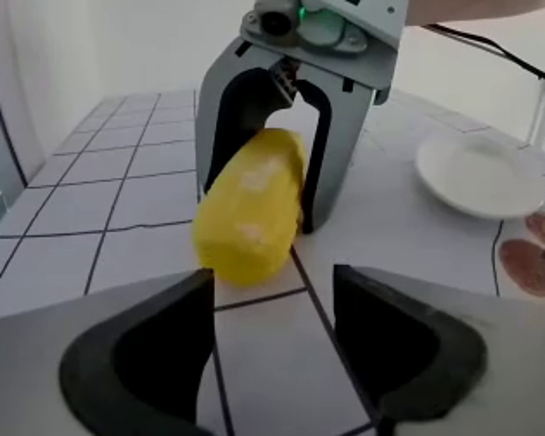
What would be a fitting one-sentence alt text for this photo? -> A grey robotic gripper grasps a yellow object over a white tiled-looking surface.
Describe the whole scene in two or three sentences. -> A grey mechanical gripper holds a yellow object above a white surface marked with a dark grid of lines. A white dish sits off to the right, and the dark-tipped fingers of another gripper reach in from the bottom of the view. The walls behind are pale and plain.
Report the depth difference of point [452, 104] with respect to the white plate seen at [483, 177]. (Unit: m) Return JSON. -> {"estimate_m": 0.457}
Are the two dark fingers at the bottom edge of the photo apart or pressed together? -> Apart, with a gap between them.
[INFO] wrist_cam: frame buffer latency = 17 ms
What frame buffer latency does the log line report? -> 17 ms
